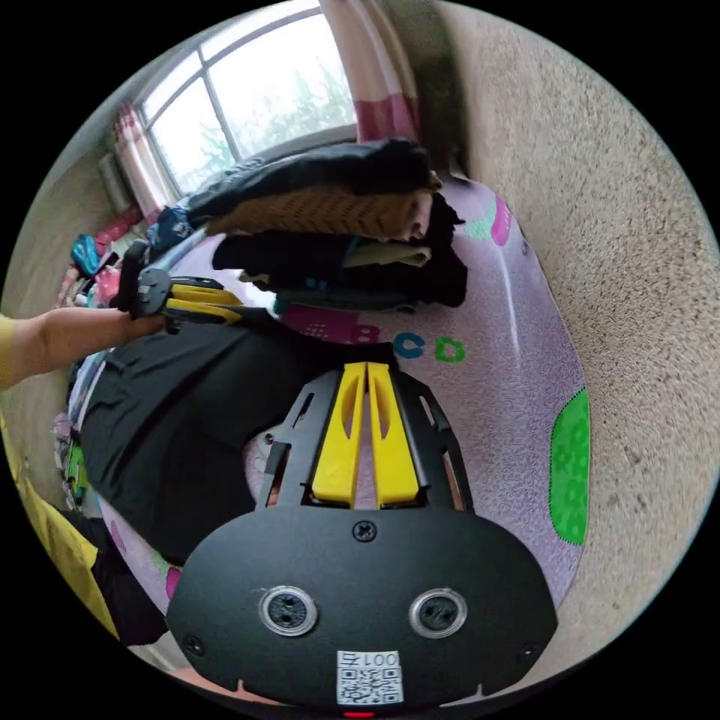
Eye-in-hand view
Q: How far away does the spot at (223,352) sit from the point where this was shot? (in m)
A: 0.369
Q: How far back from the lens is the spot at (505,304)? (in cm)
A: 33.4
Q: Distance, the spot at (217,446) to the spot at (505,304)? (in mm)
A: 558
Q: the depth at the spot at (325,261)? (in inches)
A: 9.8
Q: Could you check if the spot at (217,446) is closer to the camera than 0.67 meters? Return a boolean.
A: true
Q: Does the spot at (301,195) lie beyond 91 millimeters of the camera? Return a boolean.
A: true
